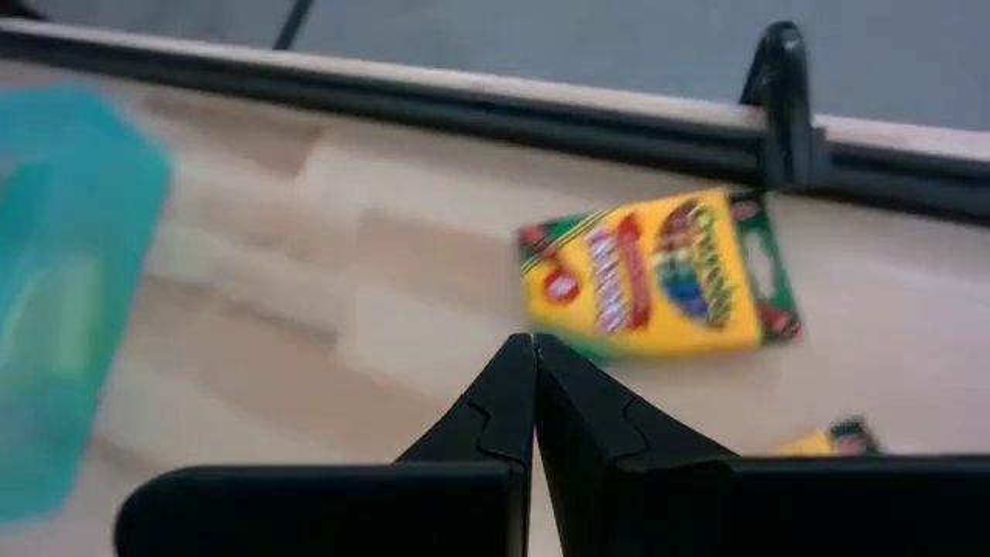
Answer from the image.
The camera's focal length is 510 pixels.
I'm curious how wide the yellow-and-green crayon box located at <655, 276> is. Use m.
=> The yellow-and-green crayon box located at <655, 276> is roughly 0.070 m across.
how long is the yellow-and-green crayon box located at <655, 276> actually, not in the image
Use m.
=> Lengthwise, the yellow-and-green crayon box located at <655, 276> comes in at around 0.114 m.
